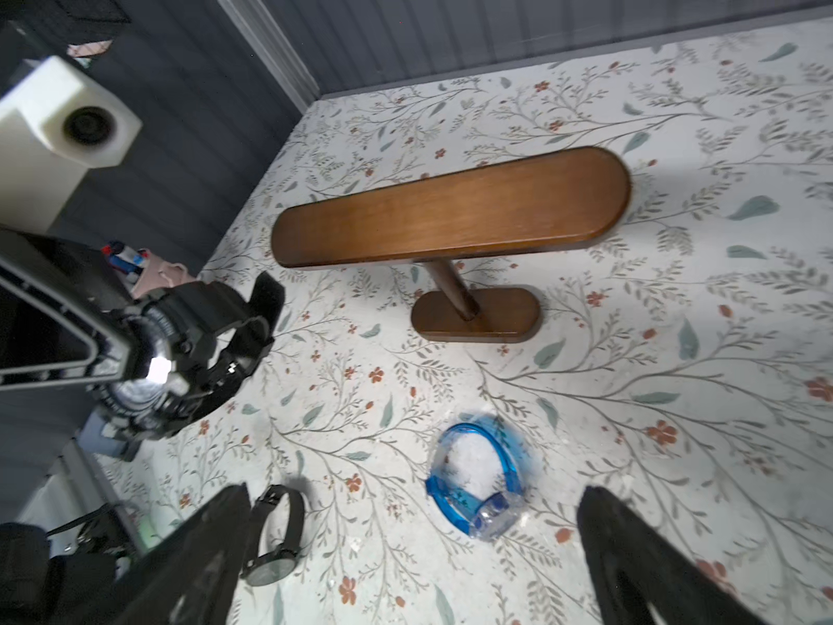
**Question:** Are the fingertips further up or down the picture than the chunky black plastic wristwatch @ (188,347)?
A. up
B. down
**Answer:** B

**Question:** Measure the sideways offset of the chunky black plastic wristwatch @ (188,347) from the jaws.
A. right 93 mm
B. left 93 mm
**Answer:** B

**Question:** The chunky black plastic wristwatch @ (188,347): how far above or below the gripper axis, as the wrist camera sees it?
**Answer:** Up 11 mm.

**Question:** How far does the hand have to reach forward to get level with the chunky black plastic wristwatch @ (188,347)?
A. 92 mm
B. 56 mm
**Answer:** B

